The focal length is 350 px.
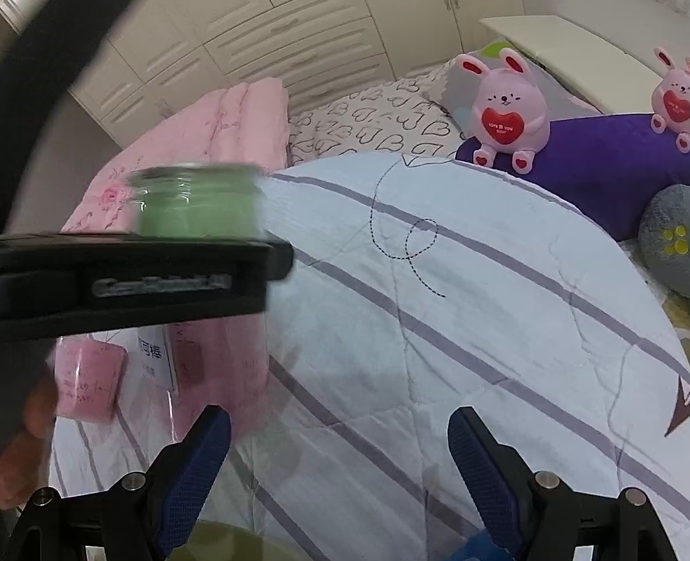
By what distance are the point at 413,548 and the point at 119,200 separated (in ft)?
3.773

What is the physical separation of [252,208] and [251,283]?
6.4 cm

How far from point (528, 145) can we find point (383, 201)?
28.1 centimetres

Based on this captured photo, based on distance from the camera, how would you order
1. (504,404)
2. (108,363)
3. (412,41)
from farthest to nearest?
1. (412,41)
2. (108,363)
3. (504,404)

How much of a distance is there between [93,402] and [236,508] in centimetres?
15.4

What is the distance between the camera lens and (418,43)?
140.5 centimetres

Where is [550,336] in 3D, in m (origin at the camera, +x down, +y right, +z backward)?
(0.026, 0.104, -0.152)

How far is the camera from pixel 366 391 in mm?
173

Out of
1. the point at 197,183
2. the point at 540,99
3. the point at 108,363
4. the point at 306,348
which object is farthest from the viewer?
the point at 540,99

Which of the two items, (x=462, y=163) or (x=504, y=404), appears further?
(x=462, y=163)

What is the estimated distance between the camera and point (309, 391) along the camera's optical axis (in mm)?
184

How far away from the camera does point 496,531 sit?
64mm

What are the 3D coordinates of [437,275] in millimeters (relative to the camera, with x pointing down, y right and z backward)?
(-4, 53, -195)

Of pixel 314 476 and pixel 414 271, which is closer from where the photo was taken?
pixel 314 476

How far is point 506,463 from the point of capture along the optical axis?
0.075 meters

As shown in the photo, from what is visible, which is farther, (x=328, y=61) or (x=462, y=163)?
(x=328, y=61)

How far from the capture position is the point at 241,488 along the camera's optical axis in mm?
164

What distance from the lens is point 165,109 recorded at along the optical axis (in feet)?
5.118

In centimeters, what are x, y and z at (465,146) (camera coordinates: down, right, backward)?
(-20.8, 18.3, -47.9)

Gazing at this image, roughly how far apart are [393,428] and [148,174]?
6.18 inches

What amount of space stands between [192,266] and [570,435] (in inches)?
6.45

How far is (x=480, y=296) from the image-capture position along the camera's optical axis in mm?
178

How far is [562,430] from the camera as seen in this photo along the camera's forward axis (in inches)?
4.91
